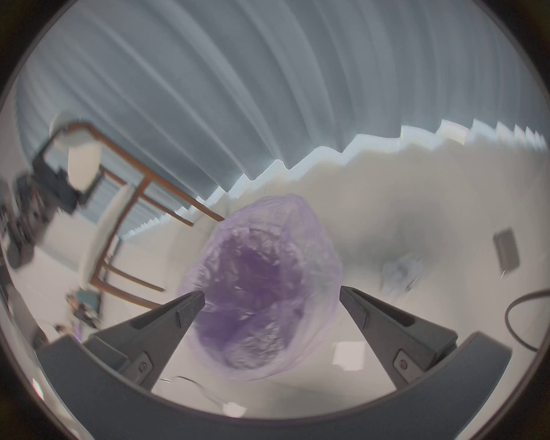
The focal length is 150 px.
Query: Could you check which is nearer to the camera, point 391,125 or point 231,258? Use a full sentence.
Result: In this photo, of point 391,125 and point 231,258, the one closer to the camera is point 231,258.
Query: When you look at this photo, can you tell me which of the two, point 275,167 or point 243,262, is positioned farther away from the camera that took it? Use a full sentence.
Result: Comparing how far point 275,167 and point 243,262 are from the camera, the farther is point 275,167.
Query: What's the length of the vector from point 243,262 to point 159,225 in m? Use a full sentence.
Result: The 3D distance between point 243,262 and point 159,225 comes to 1.32 m.
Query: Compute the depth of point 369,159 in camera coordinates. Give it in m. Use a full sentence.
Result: The distance between the lens and point 369,159 is 0.45 m.
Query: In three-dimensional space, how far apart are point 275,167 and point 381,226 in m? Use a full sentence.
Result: The Euclidean distance from point 275,167 to point 381,226 measures 0.51 m.
